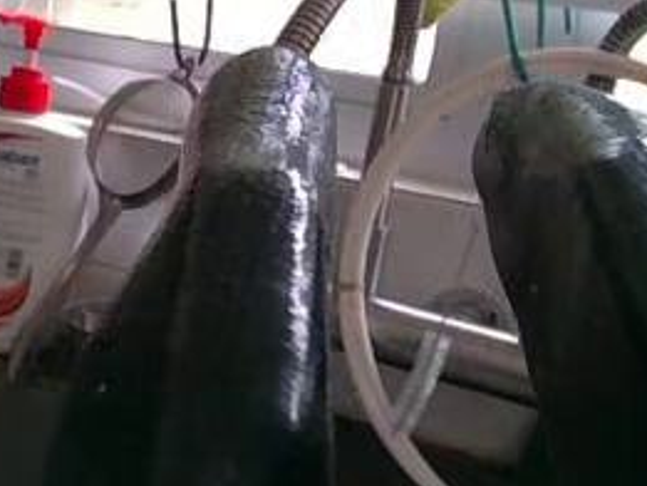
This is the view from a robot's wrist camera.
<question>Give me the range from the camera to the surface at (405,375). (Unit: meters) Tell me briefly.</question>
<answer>About 0.474 m.</answer>
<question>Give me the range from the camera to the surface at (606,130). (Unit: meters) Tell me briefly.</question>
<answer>About 0.081 m.</answer>
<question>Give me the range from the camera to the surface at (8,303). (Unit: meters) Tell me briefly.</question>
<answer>About 0.547 m.</answer>
